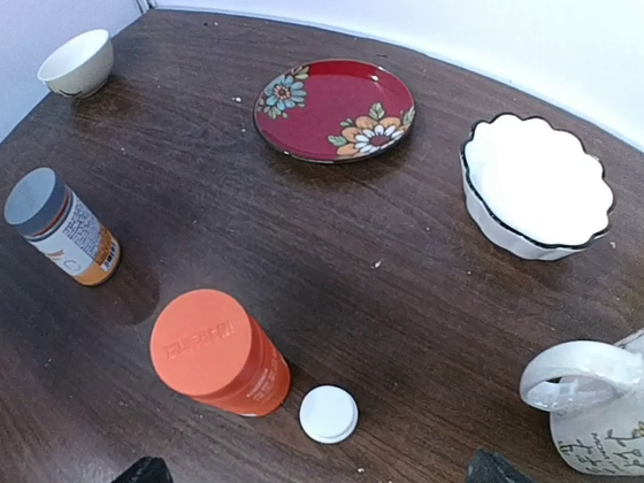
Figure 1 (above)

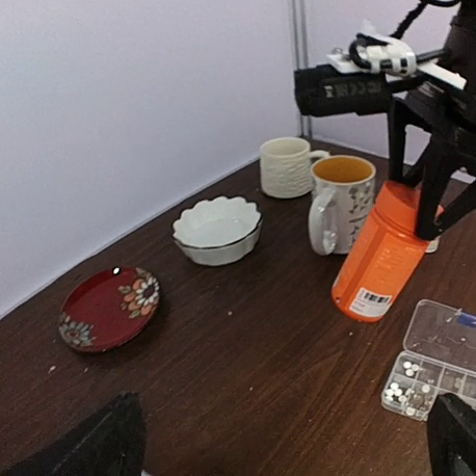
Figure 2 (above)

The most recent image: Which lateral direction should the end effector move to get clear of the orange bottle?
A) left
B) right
A)

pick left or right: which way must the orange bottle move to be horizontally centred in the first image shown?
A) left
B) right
B)

